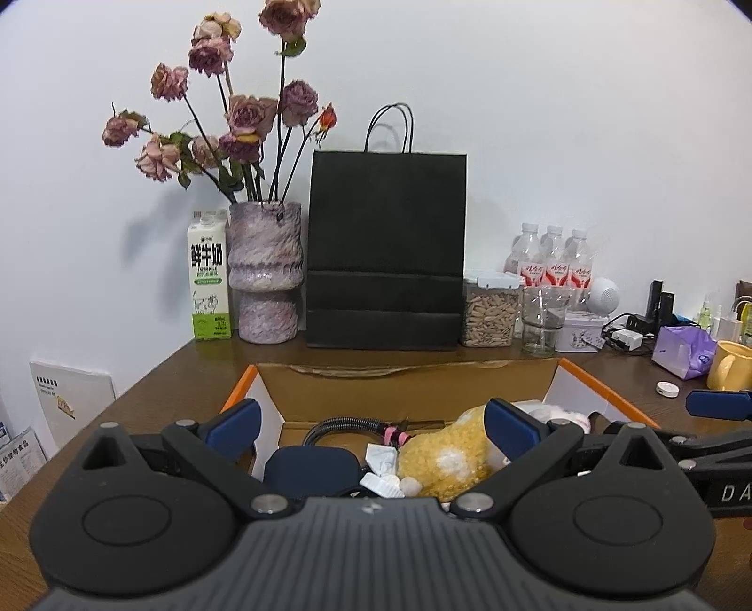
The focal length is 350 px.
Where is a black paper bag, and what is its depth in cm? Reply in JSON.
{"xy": [386, 249], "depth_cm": 55.9}
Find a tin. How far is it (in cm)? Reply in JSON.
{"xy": [581, 332], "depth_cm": 57.2}
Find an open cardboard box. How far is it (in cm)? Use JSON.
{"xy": [409, 386], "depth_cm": 34.3}
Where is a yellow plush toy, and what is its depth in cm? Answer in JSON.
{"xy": [447, 463], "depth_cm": 22.0}
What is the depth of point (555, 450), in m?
0.077
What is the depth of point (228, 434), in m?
0.112
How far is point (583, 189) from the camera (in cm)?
63.4
